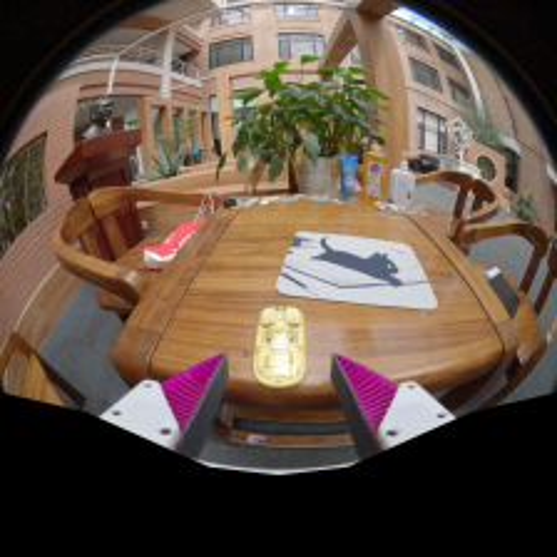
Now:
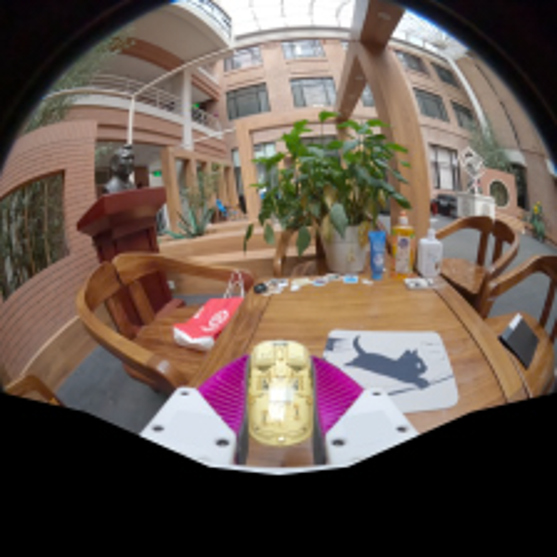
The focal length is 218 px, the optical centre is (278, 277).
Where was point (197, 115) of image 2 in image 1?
[177, 66]
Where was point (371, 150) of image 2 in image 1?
[350, 92]
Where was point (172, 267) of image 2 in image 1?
[145, 197]
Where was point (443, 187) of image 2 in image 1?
[427, 149]
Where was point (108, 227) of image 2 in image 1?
[84, 172]
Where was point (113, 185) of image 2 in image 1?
[90, 132]
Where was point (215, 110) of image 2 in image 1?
[195, 60]
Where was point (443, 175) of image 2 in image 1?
[429, 138]
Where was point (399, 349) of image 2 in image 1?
[368, 250]
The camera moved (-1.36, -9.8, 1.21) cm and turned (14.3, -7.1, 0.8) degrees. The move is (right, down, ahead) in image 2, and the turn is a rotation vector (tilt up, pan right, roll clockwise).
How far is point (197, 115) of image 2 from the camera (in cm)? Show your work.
Same point in image 1: (177, 66)
Lens distortion: too large to triangulate
Estimated depth ~ 535.8 cm
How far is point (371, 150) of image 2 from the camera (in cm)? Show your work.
Same point in image 1: (350, 92)
Lens distortion: too large to triangulate
Estimated depth ~ 91.3 cm
